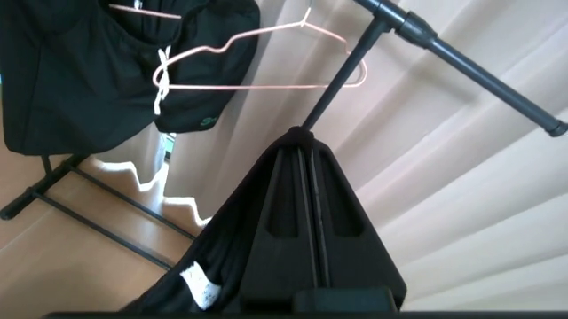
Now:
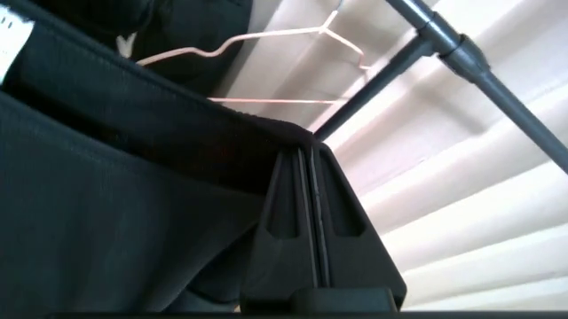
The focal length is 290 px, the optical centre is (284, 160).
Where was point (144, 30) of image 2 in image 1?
[175, 42]
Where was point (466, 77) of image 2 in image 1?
[419, 45]
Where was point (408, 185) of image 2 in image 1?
[418, 161]
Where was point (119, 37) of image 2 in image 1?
[160, 50]
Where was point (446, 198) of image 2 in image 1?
[455, 170]
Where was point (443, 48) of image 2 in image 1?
[394, 24]
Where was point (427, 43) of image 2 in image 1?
[382, 22]
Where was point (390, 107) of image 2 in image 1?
[391, 90]
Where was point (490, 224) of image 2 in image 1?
[504, 194]
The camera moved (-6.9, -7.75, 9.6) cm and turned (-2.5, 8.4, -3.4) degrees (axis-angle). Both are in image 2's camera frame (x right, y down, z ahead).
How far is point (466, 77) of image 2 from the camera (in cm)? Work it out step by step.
Same point in image 1: (419, 45)
Lens distortion: small
With the camera's turn undone = (419, 45) rotated by (2.5, -8.4, 3.4) degrees = (379, 44)
Parallax in x = 379 − 466 = -87 px
Pixels from centre = 379 − 284 = 95 px
Depth = (focal length × move right − pixels from centre × move ahead) / parallax = (290 × (-6.9) − 95 × 9.6) / (-87) = (-2001 − 912) / (-87) = -2913 / (-87) = 33.5 cm
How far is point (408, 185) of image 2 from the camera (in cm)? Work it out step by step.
Same point in image 1: (418, 161)
Lens distortion: small
With the camera's turn undone = (418, 161) rotated by (2.5, -8.4, 3.4) degrees = (369, 155)
Parallax in x = 369 − 408 = -39 px
Pixels from centre = 369 − 284 = 85 px
Depth = (focal length × move right − pixels from centre × move ahead) / parallax = (290 × (-6.9) − 85 × 9.6) / (-39) = (-2001 − 816) / (-39) = -2817 / (-39) = 72.2 cm
